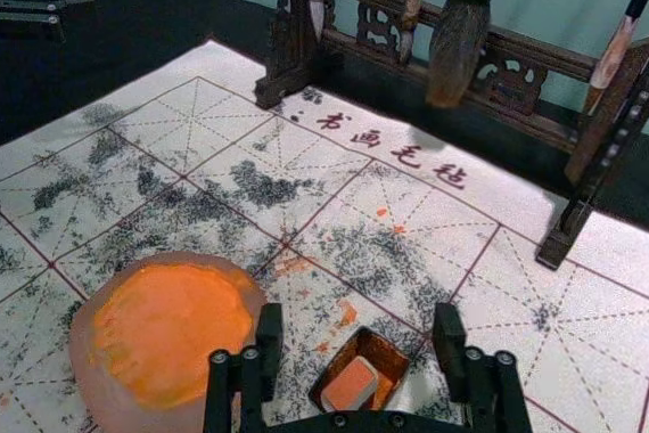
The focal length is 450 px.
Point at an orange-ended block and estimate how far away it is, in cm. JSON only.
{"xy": [347, 387], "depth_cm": 14.3}
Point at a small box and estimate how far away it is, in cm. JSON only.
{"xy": [371, 343], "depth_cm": 19.3}
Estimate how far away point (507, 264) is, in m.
0.27
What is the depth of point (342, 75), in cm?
42.1
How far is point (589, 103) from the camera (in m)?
0.24
